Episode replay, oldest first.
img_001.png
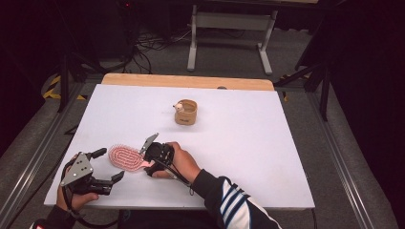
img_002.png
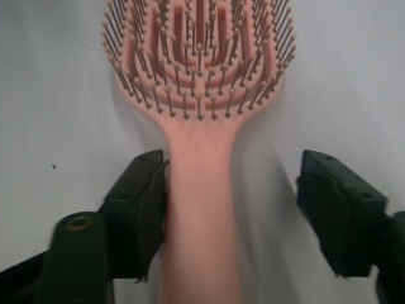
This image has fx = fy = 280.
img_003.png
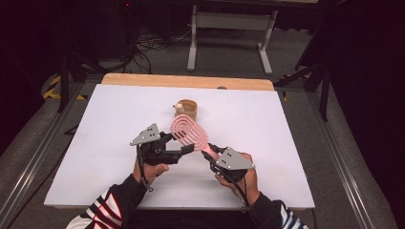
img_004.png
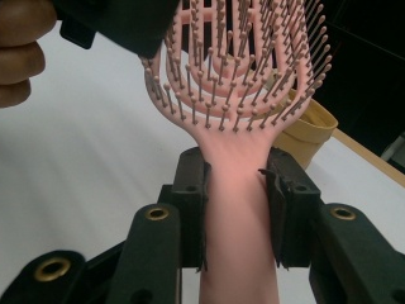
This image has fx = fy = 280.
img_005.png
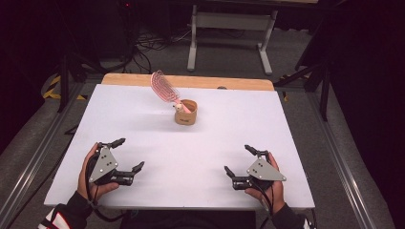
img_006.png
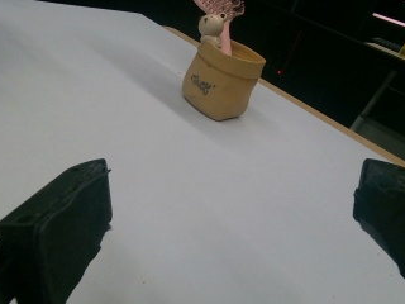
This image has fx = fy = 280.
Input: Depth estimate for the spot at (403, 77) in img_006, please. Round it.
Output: ~55 in
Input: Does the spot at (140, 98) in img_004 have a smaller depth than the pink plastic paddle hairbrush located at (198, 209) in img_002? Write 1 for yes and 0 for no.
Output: 0
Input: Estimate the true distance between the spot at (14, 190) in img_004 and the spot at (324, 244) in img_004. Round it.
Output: ~8 in
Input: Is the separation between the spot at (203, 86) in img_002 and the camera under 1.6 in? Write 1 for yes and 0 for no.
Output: 0
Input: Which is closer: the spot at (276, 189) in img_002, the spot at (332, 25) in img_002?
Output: the spot at (276, 189) in img_002
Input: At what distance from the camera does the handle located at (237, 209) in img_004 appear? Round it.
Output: ~3 in
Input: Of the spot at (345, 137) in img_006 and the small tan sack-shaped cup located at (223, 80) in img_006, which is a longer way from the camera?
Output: the spot at (345, 137) in img_006
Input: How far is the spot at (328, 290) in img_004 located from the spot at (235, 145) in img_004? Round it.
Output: ~2 in
